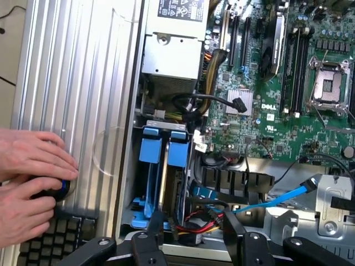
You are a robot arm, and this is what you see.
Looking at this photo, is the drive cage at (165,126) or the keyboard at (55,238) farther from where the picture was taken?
The keyboard is the farther one.

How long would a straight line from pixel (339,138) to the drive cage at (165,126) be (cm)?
Close to 33.8 cm.

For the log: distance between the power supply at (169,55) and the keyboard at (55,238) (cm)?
I'd say 36.2 cm.

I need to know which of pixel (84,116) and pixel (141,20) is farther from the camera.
The more distant is pixel (84,116).

